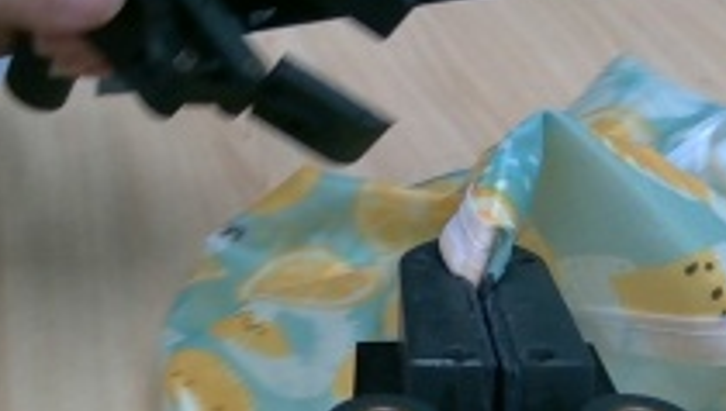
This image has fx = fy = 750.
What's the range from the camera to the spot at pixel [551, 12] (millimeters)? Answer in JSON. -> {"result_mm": 490}
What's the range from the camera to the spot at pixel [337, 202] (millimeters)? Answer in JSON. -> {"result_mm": 285}
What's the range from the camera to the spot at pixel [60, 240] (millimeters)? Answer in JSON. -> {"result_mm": 341}
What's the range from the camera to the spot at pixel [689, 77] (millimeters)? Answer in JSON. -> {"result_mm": 434}
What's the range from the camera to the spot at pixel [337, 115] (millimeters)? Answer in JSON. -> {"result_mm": 231}
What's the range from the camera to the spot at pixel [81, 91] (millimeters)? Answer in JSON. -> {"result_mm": 425}
